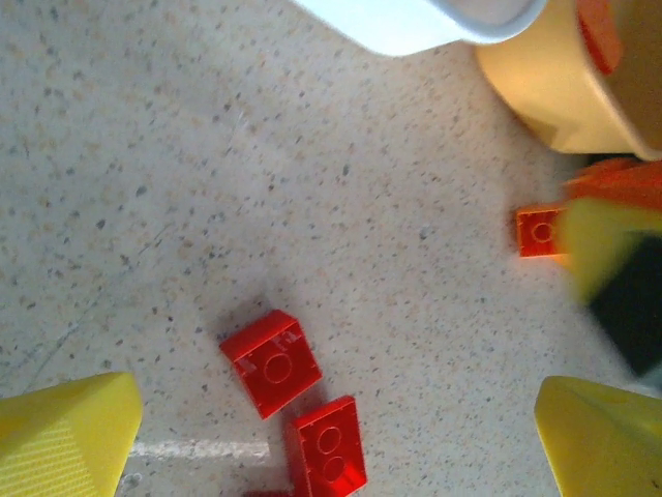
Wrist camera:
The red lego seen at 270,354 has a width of 3.0 centimeters.
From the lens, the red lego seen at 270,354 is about 16.5 centimeters away.
